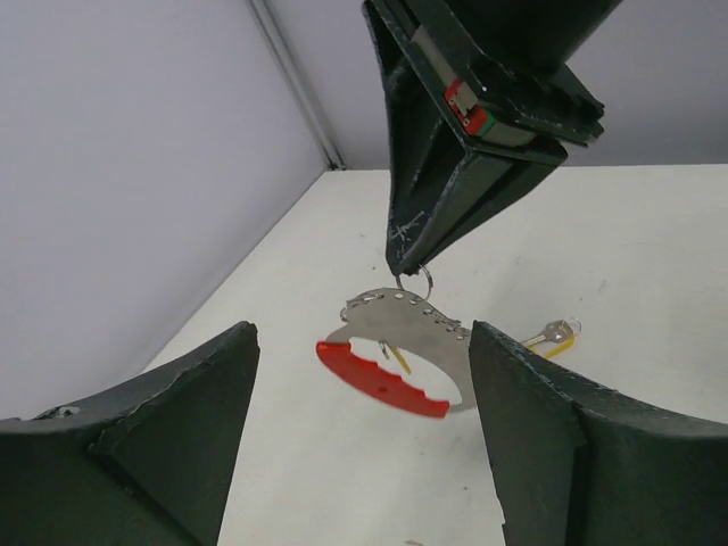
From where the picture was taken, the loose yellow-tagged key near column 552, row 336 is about 41.7 centimeters away.
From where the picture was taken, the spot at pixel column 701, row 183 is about 47.8 centimeters away.
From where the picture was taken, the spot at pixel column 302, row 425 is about 45.7 centimeters away.
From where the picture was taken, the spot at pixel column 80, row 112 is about 55.3 centimeters away.
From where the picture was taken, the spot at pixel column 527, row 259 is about 49.8 centimeters away.
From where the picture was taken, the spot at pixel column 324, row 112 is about 83.2 centimeters away.
